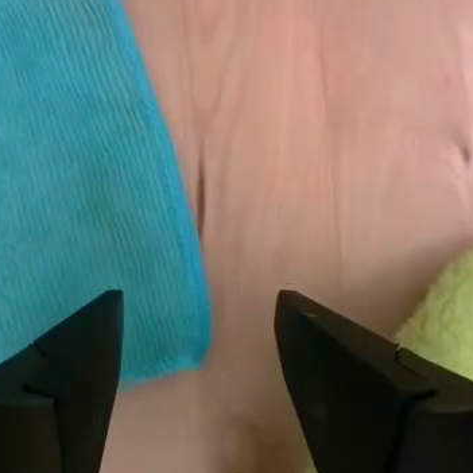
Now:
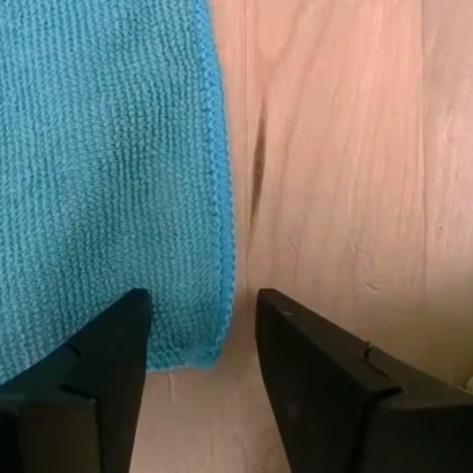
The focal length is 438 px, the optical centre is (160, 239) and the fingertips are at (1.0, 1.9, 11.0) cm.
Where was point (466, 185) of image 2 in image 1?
[368, 201]
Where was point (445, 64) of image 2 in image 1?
[343, 110]
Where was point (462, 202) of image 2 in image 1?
[366, 215]
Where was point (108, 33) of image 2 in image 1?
[72, 108]
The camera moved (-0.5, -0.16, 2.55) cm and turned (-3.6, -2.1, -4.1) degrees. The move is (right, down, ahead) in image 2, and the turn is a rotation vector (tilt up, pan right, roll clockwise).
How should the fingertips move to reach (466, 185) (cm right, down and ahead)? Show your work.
In image 1: (368, 201)
Lens distortion: small
Corrected for the turn = (368, 201) rotated by (3.6, 2.1, 4.1) degrees = (393, 188)
Shift in x = 393 - 466 = -73 px
Pixels from centre = 393 - 160 = 233 px
Depth = (focal length * move right - pixels from centre * move ahead) / shift = (438 * (-0.5) - 233 * 2.55) / (-73) = (-219 - 594.15) / (-73) = -813.15 / (-73) = 11.1 cm
Right of the camera = (x - centre x) * depth / focal length = (466 - 160) * 11.1 / 438 = 7.8 cm
Down from the camera = (y - centre y) * depth / focal length = (185 - 239) * 11.1 / 438 = -1.4 cm
Offset = (right, down, depth) - fingertips = (7.8, -1.4, 11.1) - (1.0, 1.9, 11.0) = (6.8, -3.3, 0.1) cm
Between the fingers? no
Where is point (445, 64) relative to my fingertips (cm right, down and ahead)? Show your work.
In image 1: (343, 110)
Lens distortion: small
Corrected for the turn = (343, 110) rotated by (3.6, 2.1, 4.1) degrees = (376, 92)
Shift in x = 376 - 445 = -69 px
Pixels from centre = 376 - 160 = 216 px
Depth = (focal length * move right - pixels from centre * move ahead) / shift = (438 * (-0.5) - 216 * 2.55) / (-69) = (-219 - 550.8) / (-69) = -769.8 / (-69) = 11.2 cm
Right of the camera ~ 7.4 cm
Down from the camera ~ -4.6 cm
Offset = (right, down, depth) - fingertips = (7.4, -4.6, 11.2) - (1.0, 1.9, 11.0) = (6.4, -6.5, 0.2) cm
Between the fingers? no
